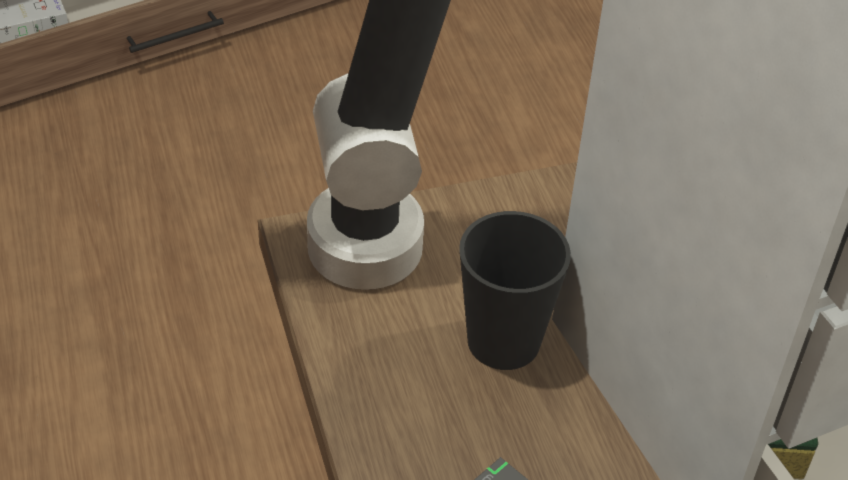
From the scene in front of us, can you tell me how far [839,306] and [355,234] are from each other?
380mm

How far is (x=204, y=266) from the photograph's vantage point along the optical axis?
6.844 feet

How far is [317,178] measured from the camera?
2.222m

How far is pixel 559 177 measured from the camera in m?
1.064

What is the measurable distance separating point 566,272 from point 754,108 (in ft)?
0.904

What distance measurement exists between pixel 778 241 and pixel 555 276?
246 mm

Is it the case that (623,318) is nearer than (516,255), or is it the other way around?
(623,318)

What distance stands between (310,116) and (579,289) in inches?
57.40

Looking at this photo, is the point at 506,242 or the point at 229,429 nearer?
the point at 506,242

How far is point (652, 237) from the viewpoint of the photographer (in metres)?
0.798

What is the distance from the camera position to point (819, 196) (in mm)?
639

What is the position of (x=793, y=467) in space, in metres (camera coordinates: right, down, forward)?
(0.224, 0.138, 0.861)

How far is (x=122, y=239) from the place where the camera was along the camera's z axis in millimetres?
2117

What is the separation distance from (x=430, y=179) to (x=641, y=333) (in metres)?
1.397

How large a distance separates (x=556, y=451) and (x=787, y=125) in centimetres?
31.9

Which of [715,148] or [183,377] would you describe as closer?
[715,148]

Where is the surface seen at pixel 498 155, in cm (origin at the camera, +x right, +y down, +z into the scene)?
(12.0, -13.6, 227.4)

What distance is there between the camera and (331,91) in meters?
0.924

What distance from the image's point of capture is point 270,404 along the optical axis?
1919mm

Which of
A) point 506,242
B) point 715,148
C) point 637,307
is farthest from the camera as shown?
point 506,242

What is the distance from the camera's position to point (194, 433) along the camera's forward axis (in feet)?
6.172

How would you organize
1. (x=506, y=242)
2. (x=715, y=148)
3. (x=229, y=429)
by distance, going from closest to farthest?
(x=715, y=148) → (x=506, y=242) → (x=229, y=429)

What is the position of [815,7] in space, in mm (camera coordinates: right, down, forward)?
(166, -99, 602)
